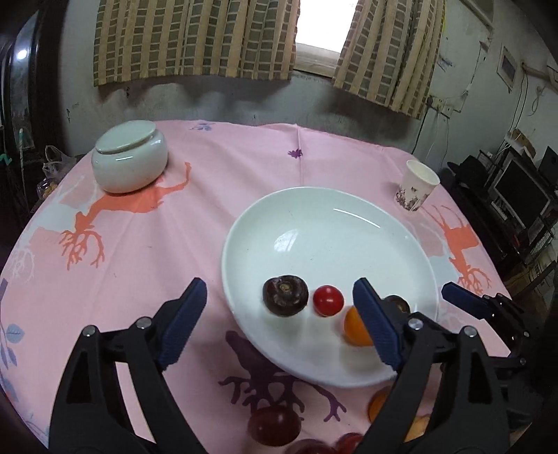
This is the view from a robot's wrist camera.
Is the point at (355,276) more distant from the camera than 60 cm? No
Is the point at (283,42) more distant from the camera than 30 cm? Yes
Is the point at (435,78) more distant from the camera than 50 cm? Yes
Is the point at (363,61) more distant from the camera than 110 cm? No
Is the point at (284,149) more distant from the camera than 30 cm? Yes
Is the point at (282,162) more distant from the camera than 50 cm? No
